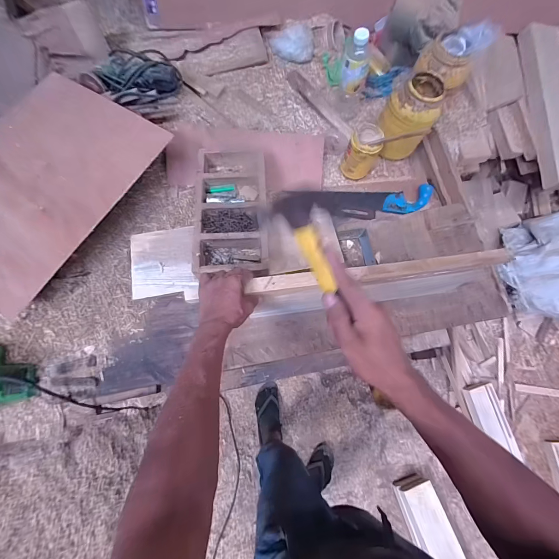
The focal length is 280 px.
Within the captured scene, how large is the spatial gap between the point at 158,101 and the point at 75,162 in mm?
290

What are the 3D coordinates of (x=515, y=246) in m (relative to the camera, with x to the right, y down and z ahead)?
(0.953, -0.135, 1.130)

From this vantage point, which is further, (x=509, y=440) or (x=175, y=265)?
(x=509, y=440)

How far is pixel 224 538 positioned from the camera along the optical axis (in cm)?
112.5

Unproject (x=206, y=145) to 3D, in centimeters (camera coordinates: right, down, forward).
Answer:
(-20.4, -37.5, 78.7)

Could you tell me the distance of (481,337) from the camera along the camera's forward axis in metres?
1.331

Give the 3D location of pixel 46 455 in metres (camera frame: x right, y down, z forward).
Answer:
(-0.656, 0.497, 0.790)

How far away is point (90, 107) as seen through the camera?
0.728 m

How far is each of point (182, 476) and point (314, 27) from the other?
4.007 feet

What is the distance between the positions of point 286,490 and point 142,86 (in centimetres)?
110.6

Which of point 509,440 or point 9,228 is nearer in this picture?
point 9,228

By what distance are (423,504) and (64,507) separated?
125.4 centimetres

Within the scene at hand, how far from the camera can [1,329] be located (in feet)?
2.182

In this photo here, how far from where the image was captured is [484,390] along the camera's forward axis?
4.214 feet

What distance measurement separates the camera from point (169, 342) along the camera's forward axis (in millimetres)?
705

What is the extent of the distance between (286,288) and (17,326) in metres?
0.661

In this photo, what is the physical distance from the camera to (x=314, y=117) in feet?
3.078

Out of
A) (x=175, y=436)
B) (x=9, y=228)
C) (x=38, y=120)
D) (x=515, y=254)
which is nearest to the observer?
(x=175, y=436)

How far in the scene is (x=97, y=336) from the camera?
0.690 m

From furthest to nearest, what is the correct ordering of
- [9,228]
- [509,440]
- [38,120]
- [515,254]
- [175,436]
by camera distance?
[509,440], [515,254], [38,120], [9,228], [175,436]

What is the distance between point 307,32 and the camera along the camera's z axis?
2.974ft

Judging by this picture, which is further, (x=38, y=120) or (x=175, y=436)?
(x=38, y=120)

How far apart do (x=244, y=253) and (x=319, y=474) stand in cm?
108.5
